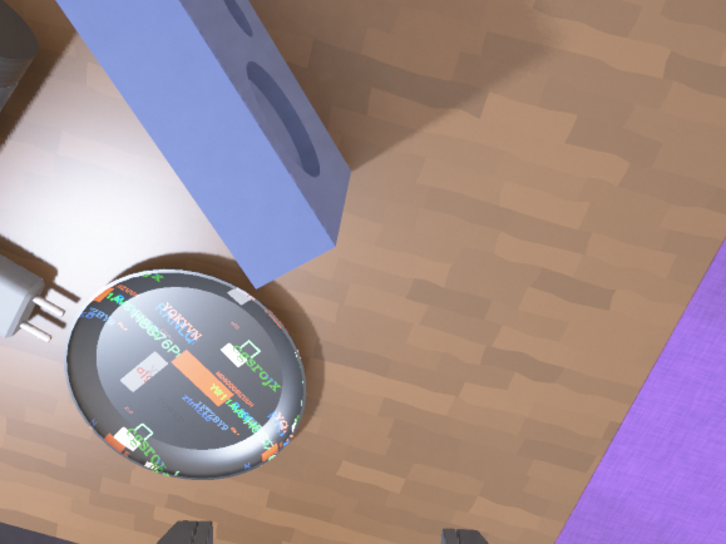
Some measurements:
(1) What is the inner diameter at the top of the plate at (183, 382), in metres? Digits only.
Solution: 0.131
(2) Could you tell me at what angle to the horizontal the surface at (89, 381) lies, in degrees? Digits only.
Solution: 25
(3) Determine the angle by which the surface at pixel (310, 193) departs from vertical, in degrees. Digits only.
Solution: 1
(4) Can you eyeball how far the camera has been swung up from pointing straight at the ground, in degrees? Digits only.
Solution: 24
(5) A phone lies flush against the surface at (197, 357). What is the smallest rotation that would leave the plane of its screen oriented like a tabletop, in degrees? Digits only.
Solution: 0
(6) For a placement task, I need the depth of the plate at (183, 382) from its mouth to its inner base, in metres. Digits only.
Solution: 0.009
